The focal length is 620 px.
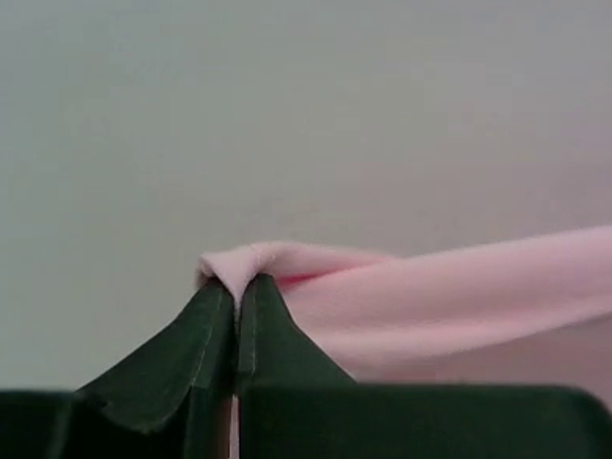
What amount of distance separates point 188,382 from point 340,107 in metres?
0.235

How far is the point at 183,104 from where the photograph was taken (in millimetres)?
297

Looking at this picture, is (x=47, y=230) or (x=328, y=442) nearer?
(x=328, y=442)

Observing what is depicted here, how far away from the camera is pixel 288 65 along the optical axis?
0.303 meters

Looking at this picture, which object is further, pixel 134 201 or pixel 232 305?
pixel 134 201

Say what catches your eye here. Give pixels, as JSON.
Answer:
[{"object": "t-shirt", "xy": [496, 294]}]

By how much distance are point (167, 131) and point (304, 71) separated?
7.3 cm

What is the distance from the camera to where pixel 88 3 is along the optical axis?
0.993ft

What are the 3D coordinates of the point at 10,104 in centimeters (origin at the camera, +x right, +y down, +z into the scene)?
(-14.7, -6.2, 29.3)

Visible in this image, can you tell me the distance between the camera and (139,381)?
8.2 centimetres

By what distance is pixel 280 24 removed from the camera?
0.306 m

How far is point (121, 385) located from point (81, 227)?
0.735 ft

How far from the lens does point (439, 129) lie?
0.301m

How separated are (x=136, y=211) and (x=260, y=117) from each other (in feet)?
0.247

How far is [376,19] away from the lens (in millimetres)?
309

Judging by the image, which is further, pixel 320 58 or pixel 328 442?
pixel 320 58

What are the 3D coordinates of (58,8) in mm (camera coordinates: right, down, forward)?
(-126, -112, 302)

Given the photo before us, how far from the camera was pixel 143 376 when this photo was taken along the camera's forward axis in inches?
3.29
